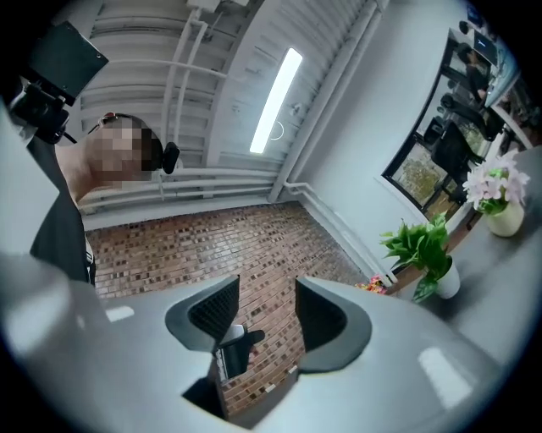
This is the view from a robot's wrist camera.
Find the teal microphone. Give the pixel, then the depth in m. teal microphone not visible
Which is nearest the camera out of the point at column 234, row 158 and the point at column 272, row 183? point at column 234, row 158
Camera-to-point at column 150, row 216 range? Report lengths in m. 1.26
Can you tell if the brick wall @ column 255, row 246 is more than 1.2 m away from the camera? yes
